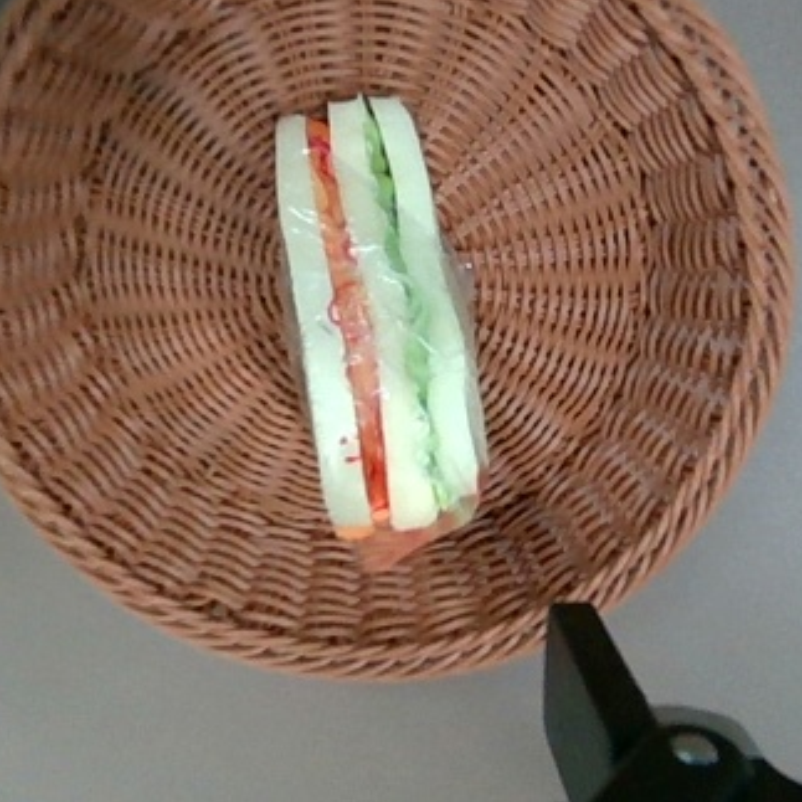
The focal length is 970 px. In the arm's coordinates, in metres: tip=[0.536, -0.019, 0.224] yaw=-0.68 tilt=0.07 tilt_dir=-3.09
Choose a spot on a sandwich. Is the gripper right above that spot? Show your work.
Sandwich: pixel (383, 328)
Spot straight below the gripper: (373, 398)
Error right in the image ≈ 0.002 m
Error up in the image ≈ 0.017 m
Image right, in the arm's axes = (cos(yaw), sin(yaw)) = (cos(-0.68), sin(-0.68)) = (0.778, -0.629)
Image up, in the arm's axes = (-sin(yaw), cos(yaw)) = (0.629, 0.778)
Move = error right × image right + error up × image up = 0.002 × (0.778, -0.629) + 0.017 × (0.629, 0.778) = (0.012, 0.012) m
Target = tip + move = (0.536, -0.019) + (0.012, 0.012) = (0.548, -0.007) m
Distance to move = √(0.012² + 0.012²) = 0.017 m
Lined up (within 0.02 m)? 0.017 < 0.02, so yes
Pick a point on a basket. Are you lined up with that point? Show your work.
Basket: pixel (93, 189)
Spot straight below the gripper: (373, 398)
Error right in the image ≈ -0.113 m
Error up in the image ≈ 0.050 m
Image right, in the arm's axes = (cos(yaw), sin(yaw)) = (cos(-0.68), sin(-0.68)) = (0.778, -0.629)
Image up, in the arm's axes = (-sin(yaw), cos(yaw)) = (0.629, 0.778)
Move = error right × image right + error up × image up = -0.113 × (0.778, -0.629) + 0.050 × (0.629, 0.778) = (-0.056, 0.110) m
Target = tip + move = (0.536, -0.019) + (-0.056, 0.110) = (0.480, 0.091) m
Distance to move = √((-0.056)² + 0.110²) = 0.123 m
Lined up (within 0.02 m)? 0.123 ≥ 0.02, so no
